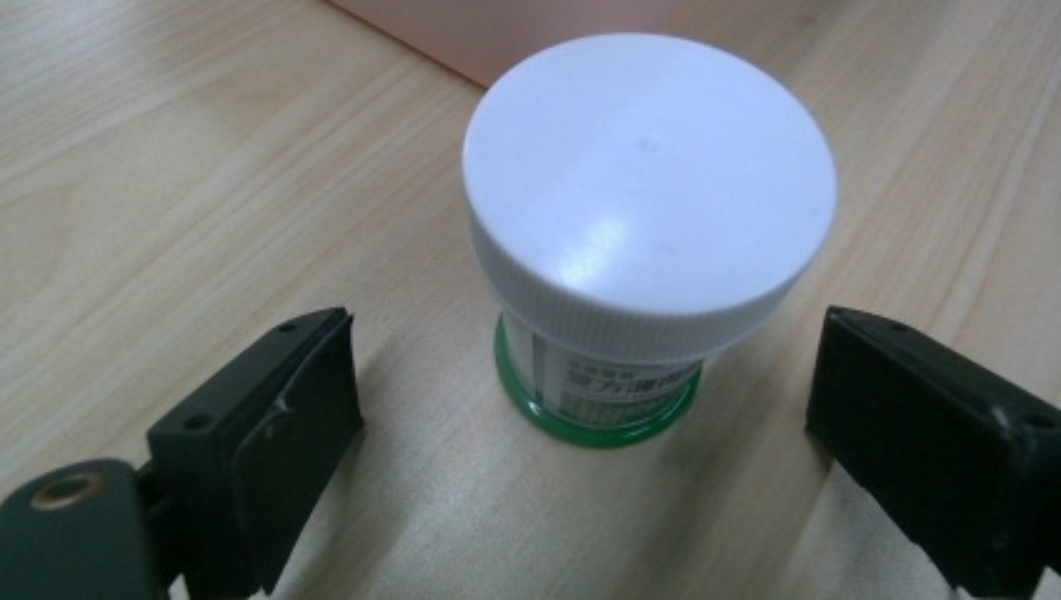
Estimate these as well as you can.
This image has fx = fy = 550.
**Looking at the jar, how wide is it?**
The width across the jar works out to 3.9 cm.

**Tell me the distance between the box at pixel (439, 31) and the jar at pixel (634, 236).**
Measured point to point, the box and the jar are 10.9 cm apart.

**I'd like to know which is nearer the camera: the jar or the box.**
For the jar versus the box, closer to the camera is the jar.

